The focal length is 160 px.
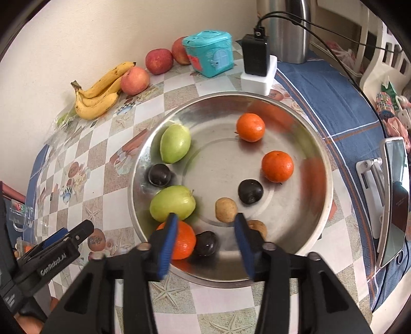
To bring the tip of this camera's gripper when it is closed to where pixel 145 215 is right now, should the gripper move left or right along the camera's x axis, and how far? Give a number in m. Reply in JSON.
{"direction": "left", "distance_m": 0.069}

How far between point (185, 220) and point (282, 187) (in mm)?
118

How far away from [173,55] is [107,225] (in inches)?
15.31

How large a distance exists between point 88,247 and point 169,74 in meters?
0.400

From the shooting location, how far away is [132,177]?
0.180m

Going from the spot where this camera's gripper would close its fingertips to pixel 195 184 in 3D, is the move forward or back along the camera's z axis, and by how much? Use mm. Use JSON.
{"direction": "forward", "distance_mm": 62}

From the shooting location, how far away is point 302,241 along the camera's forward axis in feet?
0.376

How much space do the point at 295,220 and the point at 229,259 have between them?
8.0cm

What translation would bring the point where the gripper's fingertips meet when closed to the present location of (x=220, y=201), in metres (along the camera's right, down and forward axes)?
(0.015, -0.012, 0.026)

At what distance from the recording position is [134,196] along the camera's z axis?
170 mm

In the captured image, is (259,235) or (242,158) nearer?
(259,235)

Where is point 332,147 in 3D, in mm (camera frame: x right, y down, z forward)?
(176, -40, 162)

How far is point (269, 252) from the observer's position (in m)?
0.070

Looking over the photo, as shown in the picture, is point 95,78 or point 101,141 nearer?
point 101,141

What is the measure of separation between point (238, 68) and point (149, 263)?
350 millimetres

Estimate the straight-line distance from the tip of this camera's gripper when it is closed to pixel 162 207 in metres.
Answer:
0.049

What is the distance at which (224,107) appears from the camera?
205mm

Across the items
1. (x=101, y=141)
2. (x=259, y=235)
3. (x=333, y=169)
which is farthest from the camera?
(x=101, y=141)

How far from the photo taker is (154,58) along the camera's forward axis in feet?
0.925

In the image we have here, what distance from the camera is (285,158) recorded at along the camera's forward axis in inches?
5.68

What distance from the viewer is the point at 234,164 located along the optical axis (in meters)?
0.189

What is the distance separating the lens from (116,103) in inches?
12.96

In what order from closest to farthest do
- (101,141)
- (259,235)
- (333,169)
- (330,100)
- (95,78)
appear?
(259,235)
(333,169)
(330,100)
(101,141)
(95,78)

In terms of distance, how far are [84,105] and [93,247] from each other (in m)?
0.390

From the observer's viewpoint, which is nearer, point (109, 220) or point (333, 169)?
point (333, 169)

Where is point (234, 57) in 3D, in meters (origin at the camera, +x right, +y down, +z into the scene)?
(0.071, -0.282, 0.289)

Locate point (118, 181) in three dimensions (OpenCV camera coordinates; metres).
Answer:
(-0.136, 0.007, 0.224)
